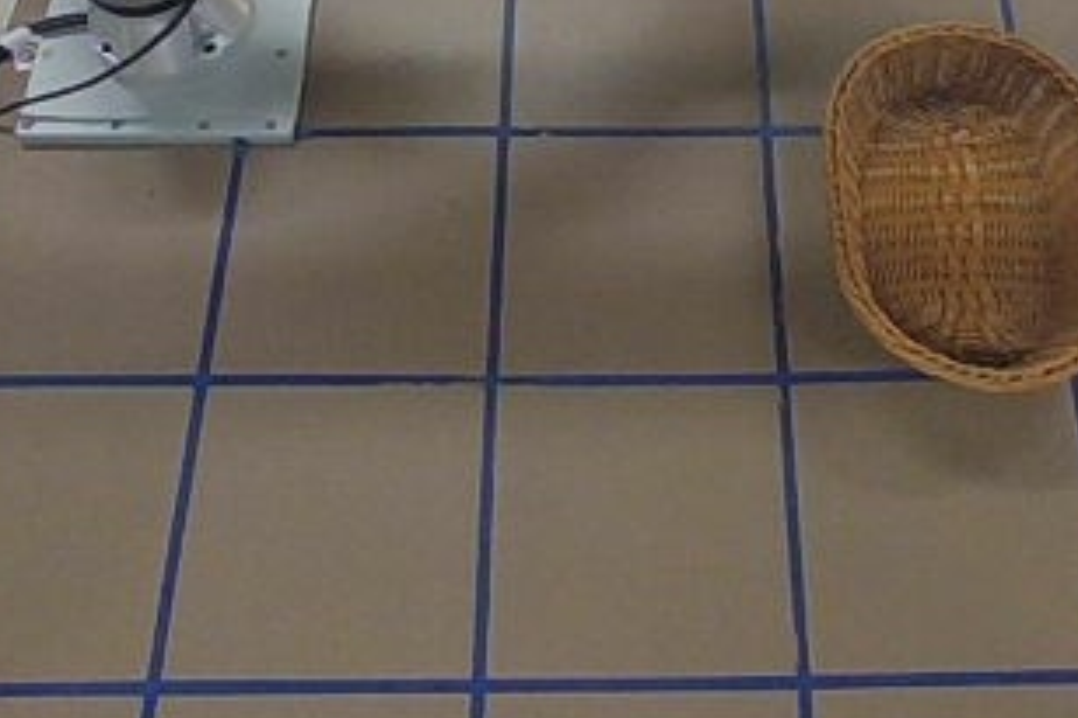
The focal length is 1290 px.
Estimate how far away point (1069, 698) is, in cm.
93.5
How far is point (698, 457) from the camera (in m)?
1.031
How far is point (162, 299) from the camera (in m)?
1.101
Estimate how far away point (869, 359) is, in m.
1.065
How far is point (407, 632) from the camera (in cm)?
96.4
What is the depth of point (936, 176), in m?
1.133
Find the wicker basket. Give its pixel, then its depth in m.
(999, 260), 1.094 m
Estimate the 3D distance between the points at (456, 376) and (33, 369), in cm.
35.0
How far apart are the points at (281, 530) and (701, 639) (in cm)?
33.4
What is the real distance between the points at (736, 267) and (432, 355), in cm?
26.9
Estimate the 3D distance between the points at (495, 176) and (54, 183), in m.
0.394
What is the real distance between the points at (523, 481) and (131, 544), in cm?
30.5
